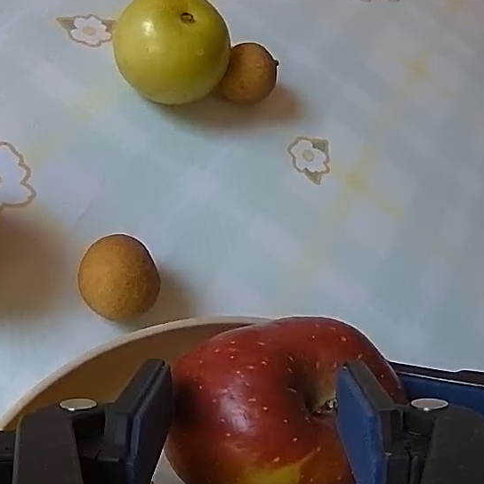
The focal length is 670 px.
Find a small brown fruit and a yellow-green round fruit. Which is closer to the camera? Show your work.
Small brown fruit: pixel (120, 281), depth: about 20.5 cm
Yellow-green round fruit: pixel (170, 36), depth: about 24.7 cm
Comparison: 20.5 < 24.7
Closer to the camera: small brown fruit
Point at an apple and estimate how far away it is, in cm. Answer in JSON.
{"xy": [254, 441], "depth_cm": 14.3}
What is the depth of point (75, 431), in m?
0.102
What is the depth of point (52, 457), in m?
0.085
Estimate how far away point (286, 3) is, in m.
0.352
